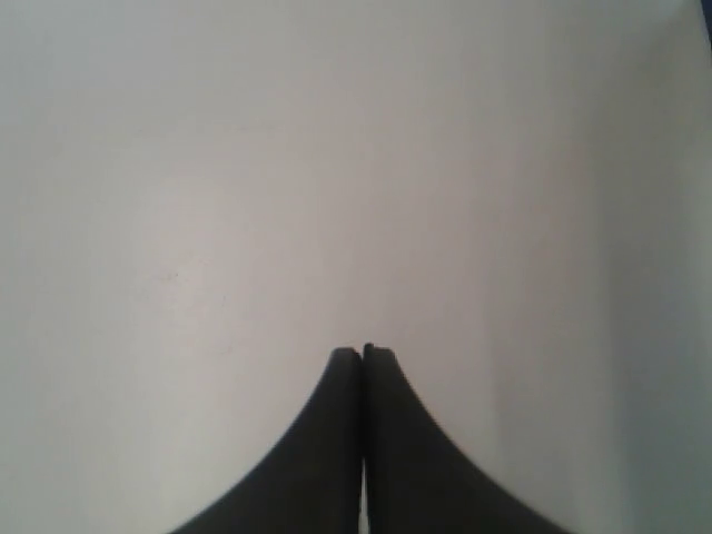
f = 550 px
the surface at (55, 358) camera range:
30 cm
depth to the surface at (447, 206):
31 cm
the surface at (194, 511) distance to camera:
28 cm
estimated 3D distance, the surface at (230, 160) to the surface at (55, 358):
14 cm
